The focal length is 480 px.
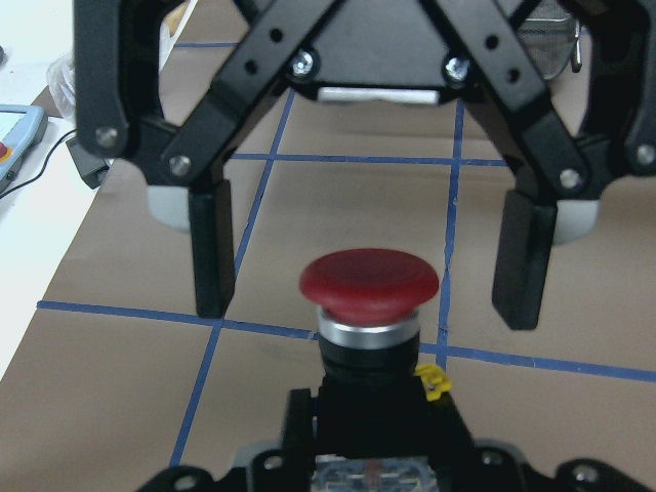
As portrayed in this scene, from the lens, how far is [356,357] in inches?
5.13

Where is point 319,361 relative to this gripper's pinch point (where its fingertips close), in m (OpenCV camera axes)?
(-0.024, 0.057, 0.318)

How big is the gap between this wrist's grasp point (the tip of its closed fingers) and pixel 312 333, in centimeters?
33.8

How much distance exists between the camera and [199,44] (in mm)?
791

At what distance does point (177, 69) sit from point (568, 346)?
686 mm

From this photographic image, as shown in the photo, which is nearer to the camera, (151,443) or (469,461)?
(469,461)

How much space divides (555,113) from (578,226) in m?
0.032

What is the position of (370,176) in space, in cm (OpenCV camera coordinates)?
(4.9, -8.8, 58.7)

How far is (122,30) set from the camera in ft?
0.372

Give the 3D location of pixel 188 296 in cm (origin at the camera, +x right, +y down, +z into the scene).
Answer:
(-16.4, 5.6, 54.5)

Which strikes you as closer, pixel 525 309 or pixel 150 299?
pixel 525 309

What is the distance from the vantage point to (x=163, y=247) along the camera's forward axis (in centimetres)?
58.8

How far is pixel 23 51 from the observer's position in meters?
0.955

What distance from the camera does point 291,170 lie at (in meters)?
0.614

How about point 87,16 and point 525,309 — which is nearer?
point 87,16

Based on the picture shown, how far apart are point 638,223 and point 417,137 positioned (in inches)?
10.39

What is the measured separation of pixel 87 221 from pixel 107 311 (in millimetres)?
145

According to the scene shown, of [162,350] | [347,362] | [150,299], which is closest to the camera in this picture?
[347,362]

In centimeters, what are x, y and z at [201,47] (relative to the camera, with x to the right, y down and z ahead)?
(-21.4, -33.1, 78.6)

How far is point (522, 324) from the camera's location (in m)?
0.142

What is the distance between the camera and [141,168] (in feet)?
0.410

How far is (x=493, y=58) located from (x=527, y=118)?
0.67 inches

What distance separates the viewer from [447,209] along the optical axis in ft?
1.784

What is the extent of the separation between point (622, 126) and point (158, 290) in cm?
52.1

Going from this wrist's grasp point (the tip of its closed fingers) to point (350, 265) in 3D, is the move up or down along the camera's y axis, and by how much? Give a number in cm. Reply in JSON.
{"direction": "up", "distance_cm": 5.2}

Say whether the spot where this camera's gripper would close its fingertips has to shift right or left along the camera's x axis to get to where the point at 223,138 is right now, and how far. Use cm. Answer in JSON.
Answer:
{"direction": "left", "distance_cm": 3.9}

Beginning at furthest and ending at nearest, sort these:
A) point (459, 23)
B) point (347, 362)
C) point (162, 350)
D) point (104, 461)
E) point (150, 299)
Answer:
point (150, 299) > point (162, 350) > point (104, 461) > point (347, 362) > point (459, 23)
